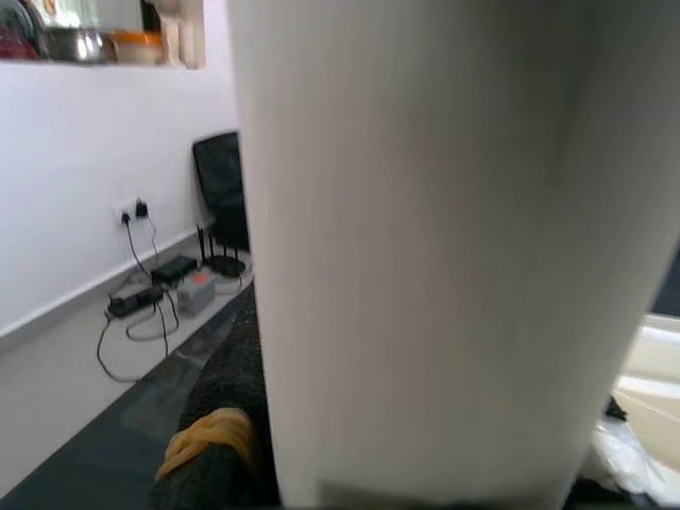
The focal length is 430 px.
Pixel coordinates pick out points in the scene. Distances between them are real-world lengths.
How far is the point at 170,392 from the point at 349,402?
0.307 meters

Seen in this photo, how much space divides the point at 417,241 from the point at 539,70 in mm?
17

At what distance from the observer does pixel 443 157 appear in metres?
0.037

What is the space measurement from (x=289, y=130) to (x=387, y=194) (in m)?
0.013

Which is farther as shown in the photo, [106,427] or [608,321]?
[106,427]

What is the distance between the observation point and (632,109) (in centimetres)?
3.5

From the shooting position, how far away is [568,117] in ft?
0.114

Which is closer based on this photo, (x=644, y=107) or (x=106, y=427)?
(x=644, y=107)

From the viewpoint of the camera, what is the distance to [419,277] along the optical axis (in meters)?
0.041

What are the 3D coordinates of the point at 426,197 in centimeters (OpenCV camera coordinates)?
(0.7, -0.5, 3.8)

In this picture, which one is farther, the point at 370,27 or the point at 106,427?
the point at 106,427

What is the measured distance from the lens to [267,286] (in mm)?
53

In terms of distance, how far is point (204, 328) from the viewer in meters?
0.384

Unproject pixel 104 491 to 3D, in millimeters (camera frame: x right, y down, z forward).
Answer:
(-137, 140, 241)

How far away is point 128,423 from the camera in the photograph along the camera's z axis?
0.933 feet

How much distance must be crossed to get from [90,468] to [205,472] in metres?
0.253

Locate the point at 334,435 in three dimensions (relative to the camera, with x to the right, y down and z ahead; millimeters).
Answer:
(-1, 23, 51)

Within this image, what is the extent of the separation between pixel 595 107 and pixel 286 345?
0.039 m

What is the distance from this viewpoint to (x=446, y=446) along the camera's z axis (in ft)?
0.159

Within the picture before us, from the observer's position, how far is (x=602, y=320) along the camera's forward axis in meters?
0.042
